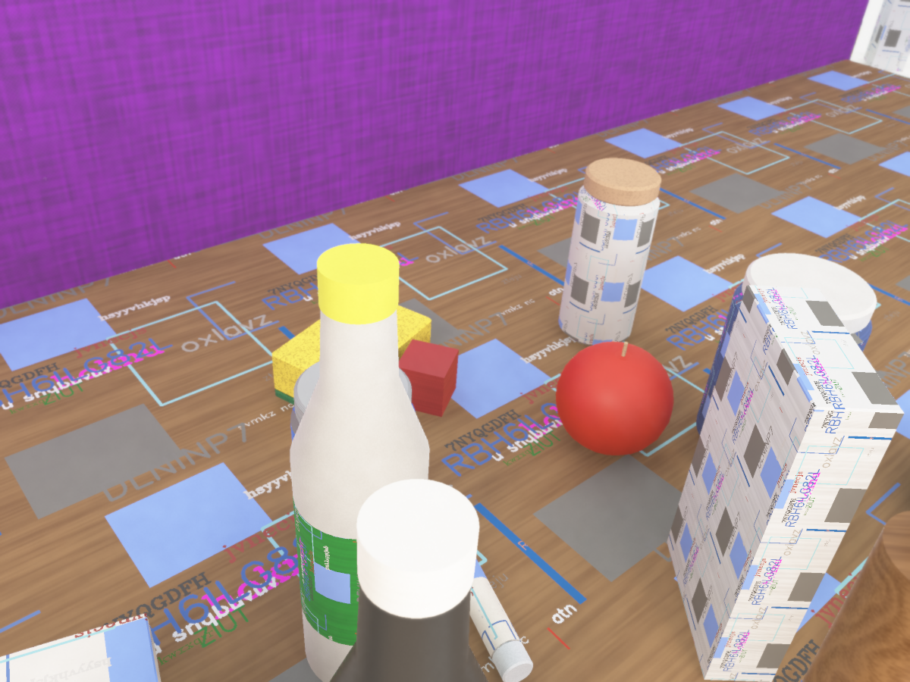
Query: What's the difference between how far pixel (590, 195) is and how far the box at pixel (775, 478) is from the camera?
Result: It's 25 centimeters deeper.
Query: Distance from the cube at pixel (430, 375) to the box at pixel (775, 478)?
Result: That's roughly 27 centimeters.
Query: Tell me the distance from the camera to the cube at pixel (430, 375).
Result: 57 centimeters, roughly.
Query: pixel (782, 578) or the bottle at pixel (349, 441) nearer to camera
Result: I'd say the bottle at pixel (349, 441).
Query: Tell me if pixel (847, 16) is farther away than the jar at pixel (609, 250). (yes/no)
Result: yes
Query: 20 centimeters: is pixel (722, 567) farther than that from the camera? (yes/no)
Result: yes
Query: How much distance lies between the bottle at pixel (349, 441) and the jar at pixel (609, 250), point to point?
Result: It's about 34 centimeters.
